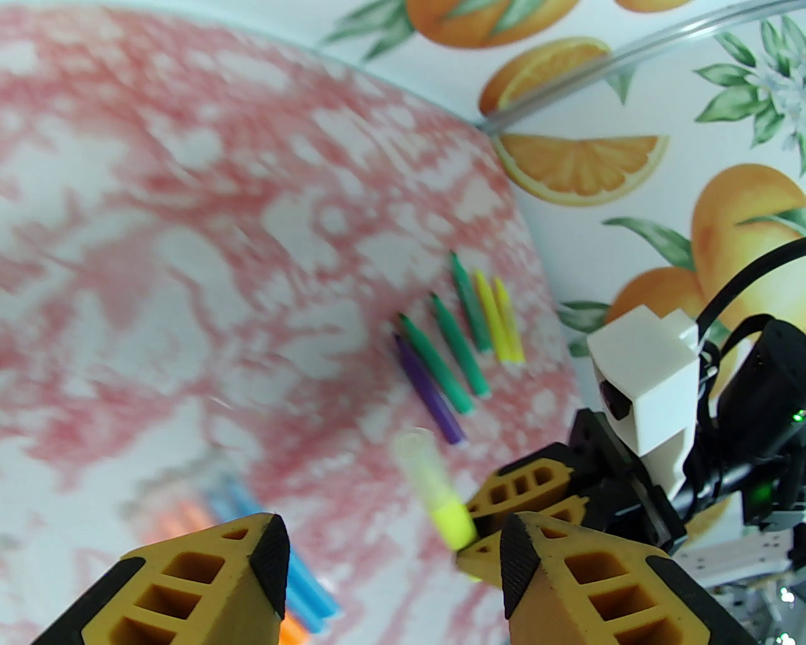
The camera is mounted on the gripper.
If a function returns true when its first argument is farther from the camera, does `check(the frosted translucent pen cap @ [415, 453], the yellow pen @ [485, 294])` return true? -> no
Cutting a taut straight cable from the camera to each object, which object, the frosted translucent pen cap @ [415, 453] or the yellow pen @ [485, 294], gets the longer cable? -> the yellow pen
